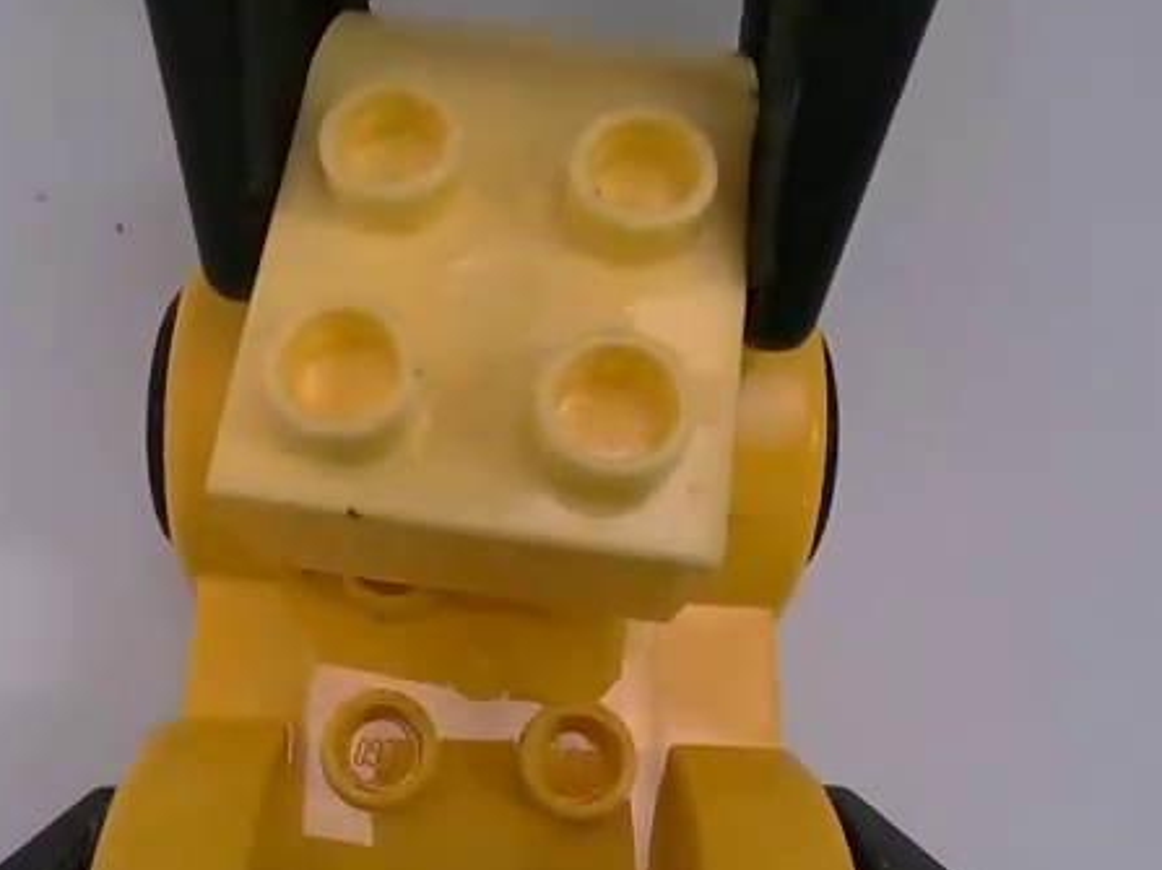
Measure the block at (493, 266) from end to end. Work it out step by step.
Real size ≈ 4.0 cm
Edges: (457, 589), (520, 34)
Size in the image = √((520 - 457)² + (589 - 34)²) = 559 px
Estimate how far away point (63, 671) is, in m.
0.106
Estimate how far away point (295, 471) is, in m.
0.063
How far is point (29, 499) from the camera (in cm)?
11.3
